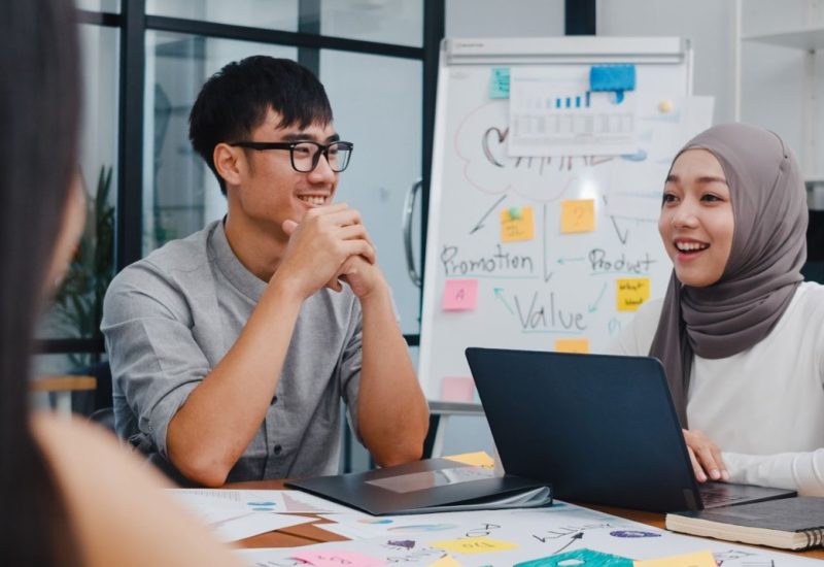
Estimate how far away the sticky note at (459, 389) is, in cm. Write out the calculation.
Edges: (440, 389), (474, 389)
Physical size ≈ 9.6 cm
Size in the image = 474 − 440 = 34 px
Focal length ≈ 1040 px
Distance from the camera = focal length × physical size / size in the image = 1040 × 9.6 / 34 = 293.6 cm
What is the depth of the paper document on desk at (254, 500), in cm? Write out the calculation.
Edges: (176, 490), (353, 510)
Physical size ≈ 24.0 cm
Size in the image = √((353 − 176)² + (510 − 490)²) = 178 px
Distance from the camera = focal length × physical size / size in the image = 1040 × 24.0 / 178 = 140.2 cm
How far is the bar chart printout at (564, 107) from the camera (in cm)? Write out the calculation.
Edges: (509, 112), (636, 112)
Physical size ≈ 37.9 cm
Size in the image = 636 − 509 = 127 px
Distance from the camera = focal length × physical size / size in the image = 1040 × 37.9 / 127 = 310.4 cm
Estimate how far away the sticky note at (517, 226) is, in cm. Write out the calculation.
Edges: (517, 207), (517, 242)
Physical size ≈ 10.3 cm
Size in the image = 242 − 207 = 35 px
Distance from the camera = focal length × physical size / size in the image = 1040 × 10.3 / 35 = 306.1 cm
